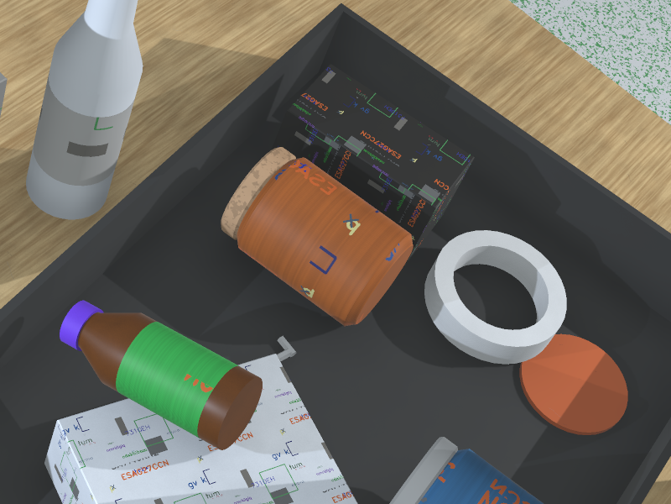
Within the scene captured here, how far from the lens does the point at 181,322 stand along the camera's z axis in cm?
113.4

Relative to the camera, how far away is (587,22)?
9.244 ft

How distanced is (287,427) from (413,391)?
147 millimetres

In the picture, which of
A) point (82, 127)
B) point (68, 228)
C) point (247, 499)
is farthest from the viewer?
point (68, 228)

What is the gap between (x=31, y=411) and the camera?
1059 millimetres

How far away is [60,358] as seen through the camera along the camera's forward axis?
1.089 metres

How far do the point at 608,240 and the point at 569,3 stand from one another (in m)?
1.650

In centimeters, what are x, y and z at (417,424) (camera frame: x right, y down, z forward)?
(5.8, 12.2, 114.0)

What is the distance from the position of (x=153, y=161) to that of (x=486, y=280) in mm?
271

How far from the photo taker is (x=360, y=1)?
1.387 m

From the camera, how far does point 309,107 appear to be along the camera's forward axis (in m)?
1.186

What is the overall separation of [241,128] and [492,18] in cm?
31.3

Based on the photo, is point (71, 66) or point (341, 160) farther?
point (341, 160)

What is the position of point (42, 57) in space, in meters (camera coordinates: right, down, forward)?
(-0.228, -0.151, 1.246)

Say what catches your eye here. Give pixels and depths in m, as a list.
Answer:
- jar [316, 235]: 1.121 m
- box [375, 151]: 1.179 m

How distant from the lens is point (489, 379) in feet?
3.879

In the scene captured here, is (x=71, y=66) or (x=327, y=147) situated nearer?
(x=71, y=66)

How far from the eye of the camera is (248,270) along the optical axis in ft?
3.865
